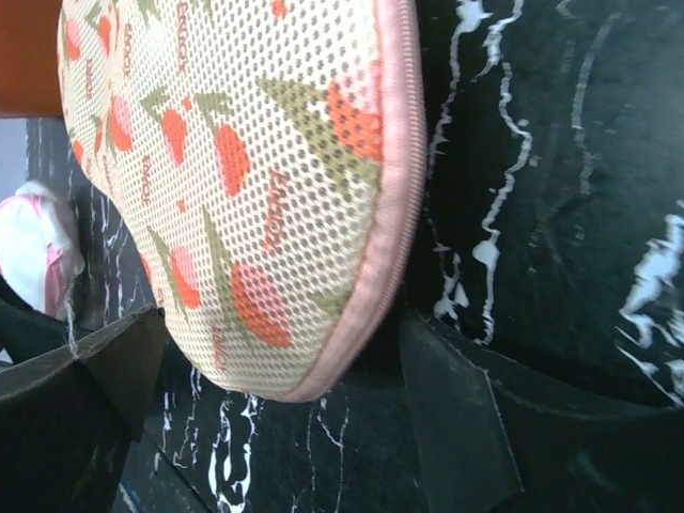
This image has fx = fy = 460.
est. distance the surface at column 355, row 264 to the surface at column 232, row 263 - 2 in
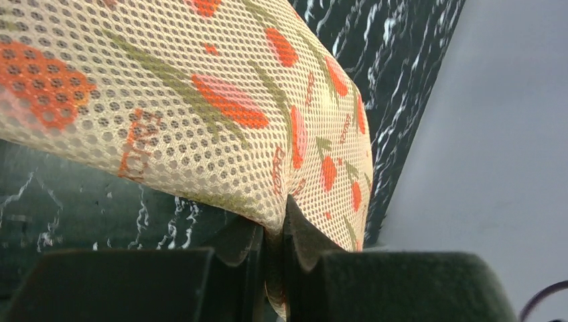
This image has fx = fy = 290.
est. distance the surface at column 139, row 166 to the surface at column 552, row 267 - 28 in
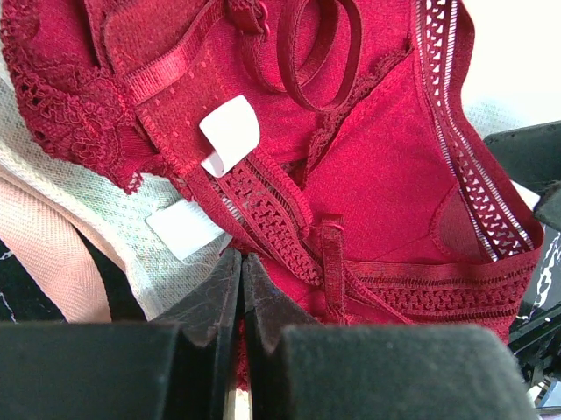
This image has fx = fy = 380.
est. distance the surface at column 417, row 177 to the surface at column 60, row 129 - 5 in
